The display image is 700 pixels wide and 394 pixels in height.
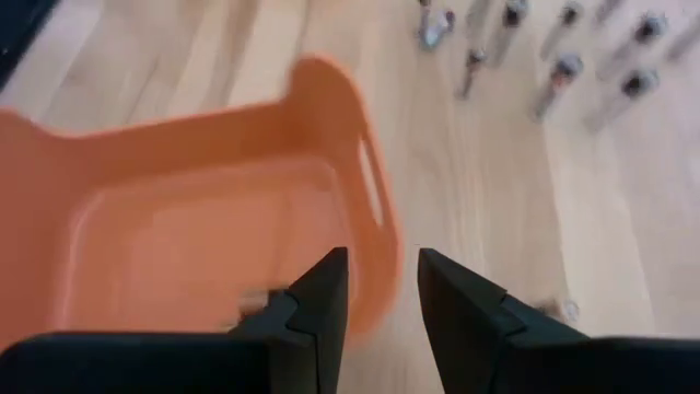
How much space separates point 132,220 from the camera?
22.5cm

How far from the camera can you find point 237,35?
0.30 m

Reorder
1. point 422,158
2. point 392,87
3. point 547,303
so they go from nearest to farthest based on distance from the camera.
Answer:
point 547,303 < point 422,158 < point 392,87

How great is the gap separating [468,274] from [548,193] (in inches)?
7.14

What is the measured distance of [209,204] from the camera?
227mm

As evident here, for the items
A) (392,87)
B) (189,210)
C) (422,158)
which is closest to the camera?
(189,210)

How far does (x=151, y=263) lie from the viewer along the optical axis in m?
0.21

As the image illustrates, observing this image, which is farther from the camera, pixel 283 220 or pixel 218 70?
pixel 218 70

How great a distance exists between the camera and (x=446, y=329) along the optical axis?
8.3 cm

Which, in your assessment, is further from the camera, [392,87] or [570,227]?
[392,87]

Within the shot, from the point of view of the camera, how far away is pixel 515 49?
28.7cm

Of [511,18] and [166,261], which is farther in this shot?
[511,18]

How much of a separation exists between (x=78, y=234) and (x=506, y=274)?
266 millimetres

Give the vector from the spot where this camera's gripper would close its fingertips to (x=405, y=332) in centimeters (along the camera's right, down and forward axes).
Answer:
(1.9, 5.6, 9.2)

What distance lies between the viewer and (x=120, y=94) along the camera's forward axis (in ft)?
0.90

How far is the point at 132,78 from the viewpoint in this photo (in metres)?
0.28

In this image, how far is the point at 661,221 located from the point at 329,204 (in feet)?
0.69

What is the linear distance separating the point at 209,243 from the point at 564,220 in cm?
22.4

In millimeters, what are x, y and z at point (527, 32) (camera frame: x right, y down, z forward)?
(147, -140, 295)

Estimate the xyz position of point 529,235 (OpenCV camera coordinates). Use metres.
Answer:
(0.112, 0.023, 0.223)

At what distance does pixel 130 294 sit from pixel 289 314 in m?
0.19

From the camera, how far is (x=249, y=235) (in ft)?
0.72

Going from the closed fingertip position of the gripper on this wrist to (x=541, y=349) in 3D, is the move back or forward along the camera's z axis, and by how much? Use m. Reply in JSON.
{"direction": "back", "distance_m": 0.060}

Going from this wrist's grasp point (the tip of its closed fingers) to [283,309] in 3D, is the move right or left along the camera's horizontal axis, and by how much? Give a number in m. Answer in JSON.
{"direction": "left", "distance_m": 0.024}

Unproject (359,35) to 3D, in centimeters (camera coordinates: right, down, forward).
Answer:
(0.6, -13.7, 29.7)

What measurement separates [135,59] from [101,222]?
0.14 metres

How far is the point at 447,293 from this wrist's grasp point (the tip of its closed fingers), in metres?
0.03
